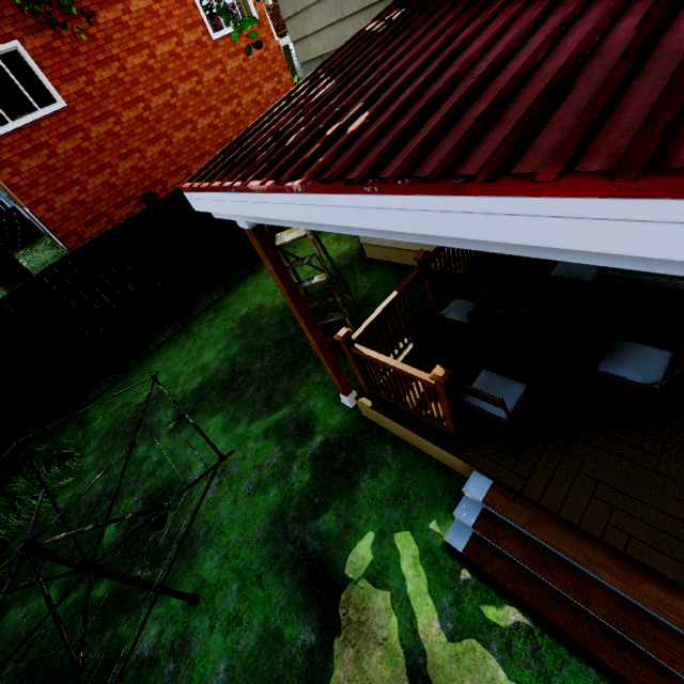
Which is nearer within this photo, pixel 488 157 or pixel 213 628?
pixel 488 157

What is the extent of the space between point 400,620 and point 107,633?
3.20m

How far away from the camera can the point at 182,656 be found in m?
3.28

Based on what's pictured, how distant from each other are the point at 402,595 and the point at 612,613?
1535mm

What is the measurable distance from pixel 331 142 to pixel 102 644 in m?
5.24

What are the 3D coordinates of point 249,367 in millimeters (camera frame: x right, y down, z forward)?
(-1622, 441, 6000)

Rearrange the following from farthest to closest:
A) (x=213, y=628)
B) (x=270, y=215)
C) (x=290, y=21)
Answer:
1. (x=290, y=21)
2. (x=213, y=628)
3. (x=270, y=215)

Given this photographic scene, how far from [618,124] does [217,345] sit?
6.75 metres

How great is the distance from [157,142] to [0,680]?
12408 mm

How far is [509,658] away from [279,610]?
199 cm

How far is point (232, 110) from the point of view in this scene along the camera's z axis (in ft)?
39.4

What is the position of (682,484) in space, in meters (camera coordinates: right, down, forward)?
(2.58, 1.08, 2.59)

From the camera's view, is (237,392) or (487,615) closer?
(487,615)

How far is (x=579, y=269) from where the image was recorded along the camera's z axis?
3732 mm

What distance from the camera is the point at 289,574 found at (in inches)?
136

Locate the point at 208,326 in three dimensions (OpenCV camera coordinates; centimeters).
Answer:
(-291, -34, 748)

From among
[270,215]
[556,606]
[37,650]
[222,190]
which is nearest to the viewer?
[270,215]

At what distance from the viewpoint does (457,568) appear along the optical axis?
302 cm

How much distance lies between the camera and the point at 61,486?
5.53 metres

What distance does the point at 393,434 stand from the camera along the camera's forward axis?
4.13m

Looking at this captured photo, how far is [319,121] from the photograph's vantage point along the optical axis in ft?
7.04

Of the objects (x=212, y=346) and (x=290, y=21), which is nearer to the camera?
(x=290, y=21)

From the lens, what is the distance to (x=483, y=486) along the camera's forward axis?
10.1ft
